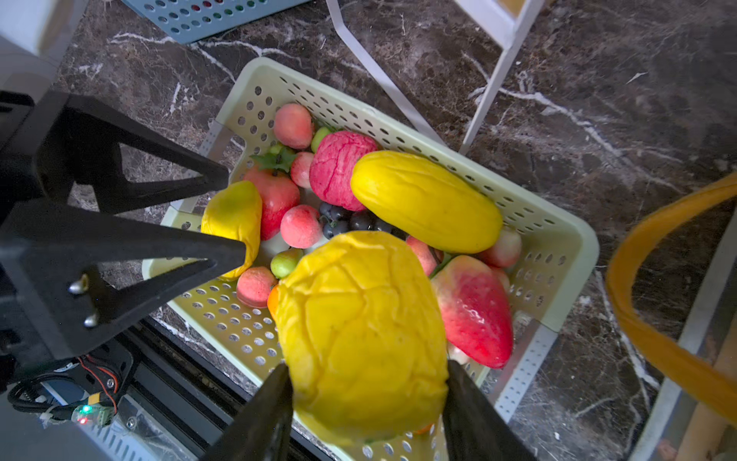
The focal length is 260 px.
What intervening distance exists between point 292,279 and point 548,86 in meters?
0.296

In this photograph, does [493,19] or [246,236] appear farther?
[246,236]

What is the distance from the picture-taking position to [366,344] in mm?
74

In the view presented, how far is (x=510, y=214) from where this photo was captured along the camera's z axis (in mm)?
201

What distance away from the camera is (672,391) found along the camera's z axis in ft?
0.691

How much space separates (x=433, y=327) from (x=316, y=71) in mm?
308

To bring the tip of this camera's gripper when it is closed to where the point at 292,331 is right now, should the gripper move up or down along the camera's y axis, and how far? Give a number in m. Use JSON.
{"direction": "up", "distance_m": 0.021}

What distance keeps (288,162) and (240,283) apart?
0.119m

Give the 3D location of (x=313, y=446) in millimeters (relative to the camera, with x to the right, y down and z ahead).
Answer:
(-56, 208, 262)

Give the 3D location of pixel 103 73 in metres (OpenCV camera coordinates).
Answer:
(-0.376, -0.206, 0.366)

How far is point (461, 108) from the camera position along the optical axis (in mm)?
265

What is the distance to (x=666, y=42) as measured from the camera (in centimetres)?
23.4

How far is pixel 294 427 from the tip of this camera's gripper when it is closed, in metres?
0.235

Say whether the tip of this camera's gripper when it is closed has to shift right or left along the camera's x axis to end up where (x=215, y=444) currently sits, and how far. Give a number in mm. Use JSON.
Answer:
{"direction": "left", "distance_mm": 35}

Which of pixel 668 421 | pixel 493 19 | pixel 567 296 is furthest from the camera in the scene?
pixel 668 421

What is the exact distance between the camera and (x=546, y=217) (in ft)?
0.567

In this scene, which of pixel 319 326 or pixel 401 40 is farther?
pixel 401 40

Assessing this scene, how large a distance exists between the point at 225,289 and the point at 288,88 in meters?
0.197

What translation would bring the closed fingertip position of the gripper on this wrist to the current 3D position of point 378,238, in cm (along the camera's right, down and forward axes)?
(0.5, -4.7, 0.2)

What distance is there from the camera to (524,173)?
24.8 centimetres

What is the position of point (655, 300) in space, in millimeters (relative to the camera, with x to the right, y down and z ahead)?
(244, 57, 218)

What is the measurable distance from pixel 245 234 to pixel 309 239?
5.7 cm

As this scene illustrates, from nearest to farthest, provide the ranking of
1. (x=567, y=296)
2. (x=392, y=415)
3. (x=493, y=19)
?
(x=392, y=415) → (x=493, y=19) → (x=567, y=296)

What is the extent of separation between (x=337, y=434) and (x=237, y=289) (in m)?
0.213

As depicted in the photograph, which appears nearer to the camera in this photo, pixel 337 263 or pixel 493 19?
pixel 337 263

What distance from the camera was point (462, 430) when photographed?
0.238 ft

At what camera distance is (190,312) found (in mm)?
213
